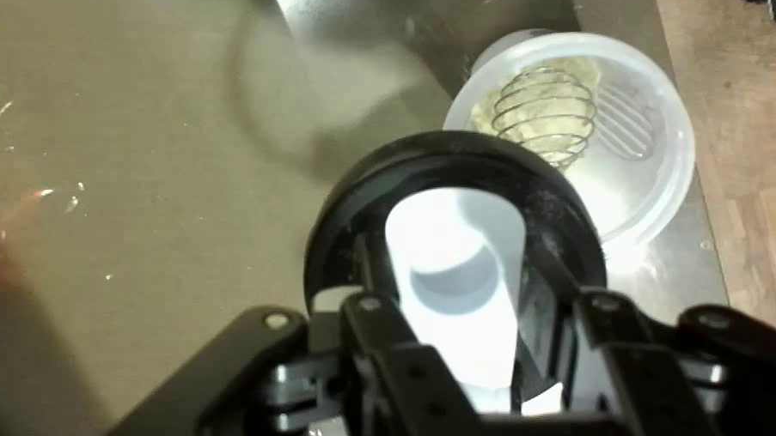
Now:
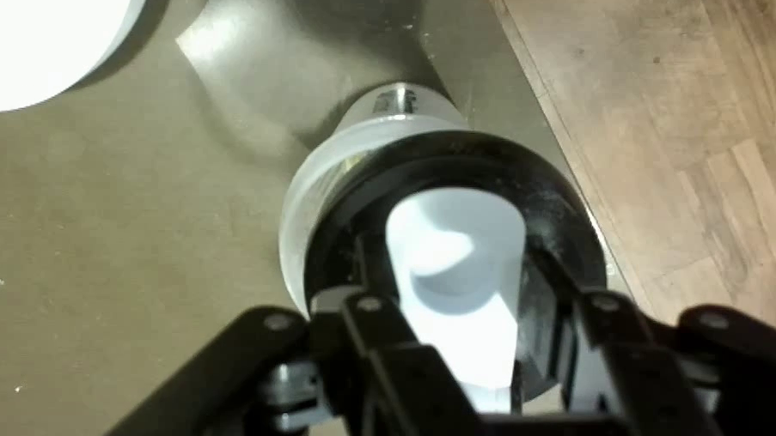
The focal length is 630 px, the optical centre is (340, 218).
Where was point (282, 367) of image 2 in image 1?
on the gripper
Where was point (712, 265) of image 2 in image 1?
[746, 298]
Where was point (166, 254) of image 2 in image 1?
[279, 166]
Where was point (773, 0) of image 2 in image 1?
out of view
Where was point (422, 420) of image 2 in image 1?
on the gripper
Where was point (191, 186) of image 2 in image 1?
[317, 103]
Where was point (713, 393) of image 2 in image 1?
on the gripper
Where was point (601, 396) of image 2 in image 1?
on the gripper
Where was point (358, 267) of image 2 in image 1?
on the gripper
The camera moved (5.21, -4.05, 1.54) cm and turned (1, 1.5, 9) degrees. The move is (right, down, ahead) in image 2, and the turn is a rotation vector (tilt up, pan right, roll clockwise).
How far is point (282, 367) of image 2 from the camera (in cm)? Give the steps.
In image 1: it moves with the camera, so can't triangulate
Depth ≈ 11.4 cm
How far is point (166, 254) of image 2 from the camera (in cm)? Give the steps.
In image 1: (279, 166)
Lens distortion: small
With the camera's turn undone = (279, 166) rotated by (-1, -1.5, -9) degrees = (256, 188)
Parallax in x = 256 − 166 = 90 px
Pixels from centre = 256 − 340 = -84 px
Depth = (focal length × move right − pixels from centre × move ahead) ÷ parallax = (630 × 5.21 − (-84) × 1.54) ÷ 90 = (3282.3 − (-129.36)) ÷ 90 = 3411.66 ÷ 90 = 37.9 cm
